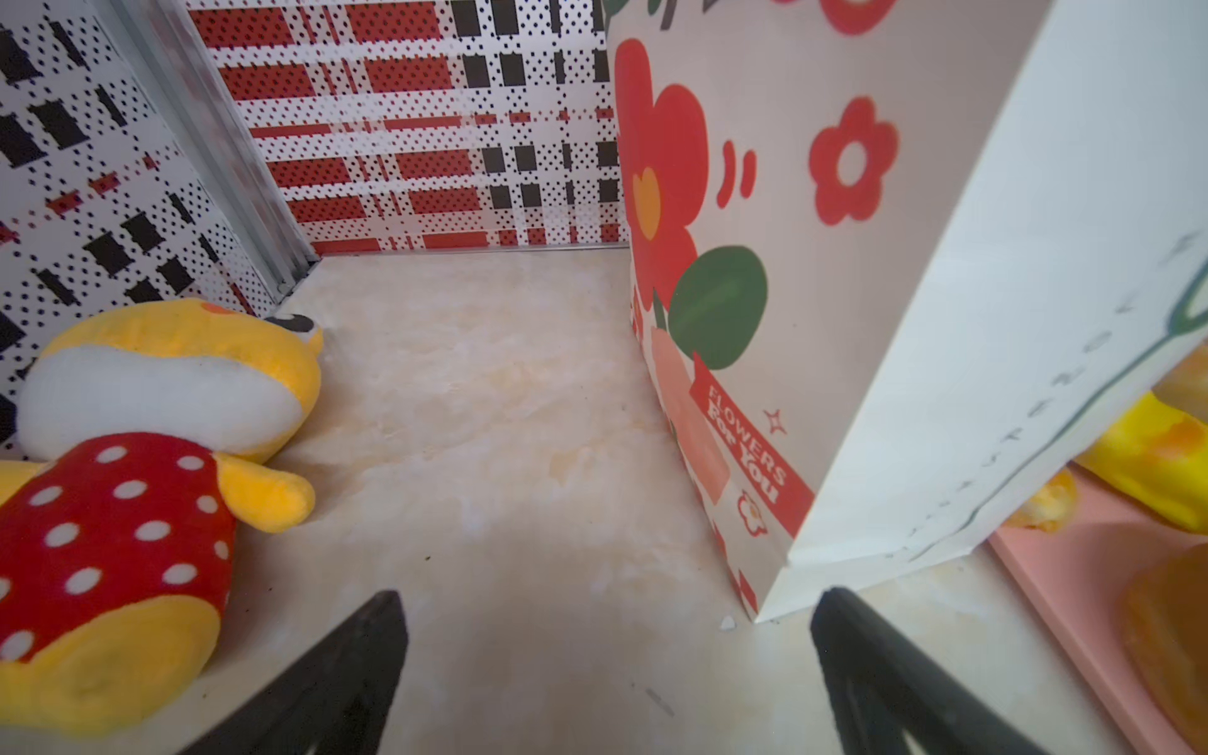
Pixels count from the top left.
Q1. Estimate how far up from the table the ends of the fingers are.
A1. 9.4 centimeters.

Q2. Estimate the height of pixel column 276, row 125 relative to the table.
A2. 10.0 centimeters.

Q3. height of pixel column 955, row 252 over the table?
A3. 16.1 centimeters.

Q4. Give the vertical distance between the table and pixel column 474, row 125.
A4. 9.2 centimeters.

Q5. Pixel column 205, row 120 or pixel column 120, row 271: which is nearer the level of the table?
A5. Pixel column 120, row 271.

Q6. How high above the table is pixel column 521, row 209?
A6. 1.6 centimeters.

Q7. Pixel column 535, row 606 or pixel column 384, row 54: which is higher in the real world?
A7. Pixel column 384, row 54.

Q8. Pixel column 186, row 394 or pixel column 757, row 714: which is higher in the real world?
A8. Pixel column 186, row 394.

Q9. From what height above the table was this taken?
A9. 19.5 centimeters.

